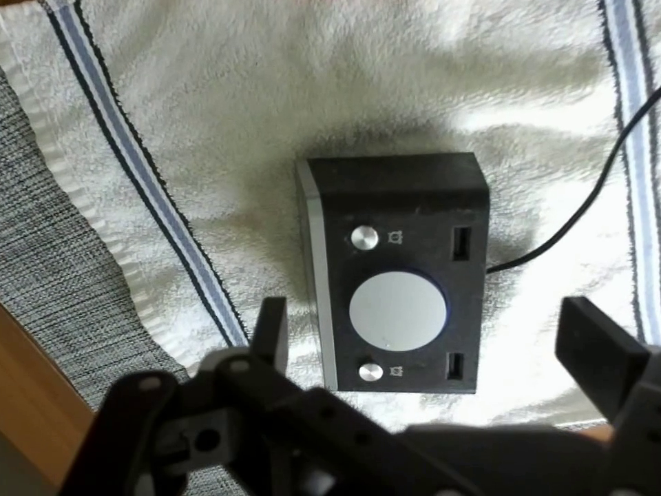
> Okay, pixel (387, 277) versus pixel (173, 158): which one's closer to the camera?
Pixel (387, 277)
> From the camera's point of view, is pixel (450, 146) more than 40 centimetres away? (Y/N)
N
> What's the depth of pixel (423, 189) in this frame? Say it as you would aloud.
Twenty centimetres
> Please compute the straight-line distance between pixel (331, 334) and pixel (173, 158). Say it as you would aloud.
Twelve centimetres
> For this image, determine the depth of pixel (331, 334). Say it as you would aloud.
Twenty-three centimetres
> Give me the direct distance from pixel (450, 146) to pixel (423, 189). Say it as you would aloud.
Five centimetres
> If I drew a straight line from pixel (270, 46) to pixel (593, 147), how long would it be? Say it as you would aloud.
Sixteen centimetres
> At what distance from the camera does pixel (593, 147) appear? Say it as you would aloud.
Twenty-four centimetres
